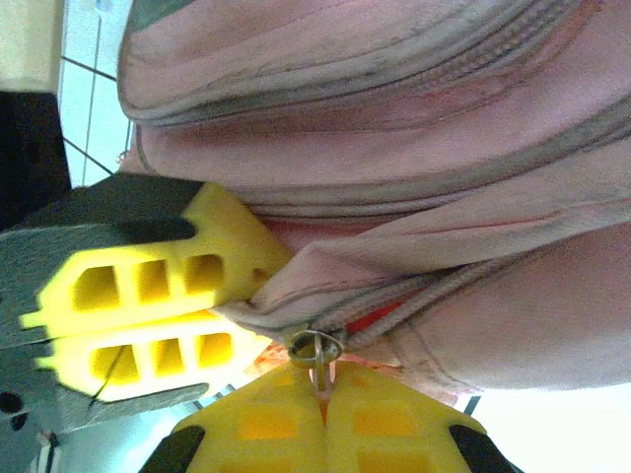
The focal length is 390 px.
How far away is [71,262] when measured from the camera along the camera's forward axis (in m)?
0.081

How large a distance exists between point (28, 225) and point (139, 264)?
0.023 meters

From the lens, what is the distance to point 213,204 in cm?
9.7

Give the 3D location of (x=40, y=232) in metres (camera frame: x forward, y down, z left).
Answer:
(0.077, -0.002, 0.055)

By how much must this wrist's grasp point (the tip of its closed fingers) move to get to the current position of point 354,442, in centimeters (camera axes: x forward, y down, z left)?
(-3.4, -0.4, -0.4)

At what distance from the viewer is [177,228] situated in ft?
0.286

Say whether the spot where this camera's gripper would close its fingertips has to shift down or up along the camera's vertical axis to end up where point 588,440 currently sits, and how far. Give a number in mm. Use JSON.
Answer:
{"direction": "down", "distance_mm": 53}

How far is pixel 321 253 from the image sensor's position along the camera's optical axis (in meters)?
0.088

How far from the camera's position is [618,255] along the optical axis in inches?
2.98

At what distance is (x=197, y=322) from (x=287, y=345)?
2.7cm

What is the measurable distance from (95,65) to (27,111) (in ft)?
1.358

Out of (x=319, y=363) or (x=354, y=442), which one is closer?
(x=354, y=442)

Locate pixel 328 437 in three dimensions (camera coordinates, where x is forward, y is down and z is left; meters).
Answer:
(0.060, 0.030, -0.002)

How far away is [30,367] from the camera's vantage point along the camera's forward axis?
3.48 inches

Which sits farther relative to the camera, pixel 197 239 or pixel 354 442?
pixel 197 239

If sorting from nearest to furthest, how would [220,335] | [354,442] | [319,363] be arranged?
1. [354,442]
2. [319,363]
3. [220,335]

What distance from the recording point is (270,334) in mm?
92

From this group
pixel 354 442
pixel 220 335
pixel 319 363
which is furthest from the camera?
pixel 220 335

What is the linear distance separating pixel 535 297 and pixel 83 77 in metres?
0.549

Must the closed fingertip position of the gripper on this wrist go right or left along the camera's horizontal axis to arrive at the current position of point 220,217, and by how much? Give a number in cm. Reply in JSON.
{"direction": "left", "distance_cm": 2.5}

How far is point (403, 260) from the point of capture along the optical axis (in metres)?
0.084

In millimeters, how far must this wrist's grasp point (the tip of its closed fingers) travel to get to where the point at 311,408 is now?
25

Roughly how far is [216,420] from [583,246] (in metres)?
0.079

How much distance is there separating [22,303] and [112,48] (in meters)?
0.433

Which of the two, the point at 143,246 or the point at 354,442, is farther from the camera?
the point at 143,246

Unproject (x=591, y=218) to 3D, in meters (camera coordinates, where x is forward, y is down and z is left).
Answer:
(0.072, -0.004, -0.052)

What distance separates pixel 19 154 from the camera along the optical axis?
4.31 inches
